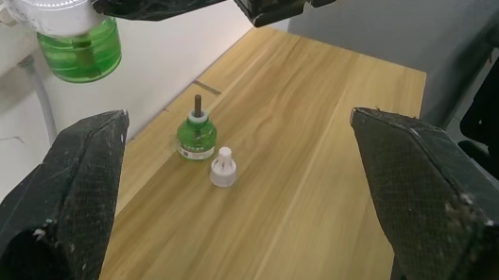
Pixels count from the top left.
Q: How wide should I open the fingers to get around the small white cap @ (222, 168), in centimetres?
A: That'd be about 2.6 centimetres.
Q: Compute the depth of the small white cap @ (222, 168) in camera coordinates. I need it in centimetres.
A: I'd estimate 37.9 centimetres.
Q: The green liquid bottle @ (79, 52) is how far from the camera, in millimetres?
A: It's roughly 193 millimetres from the lens.
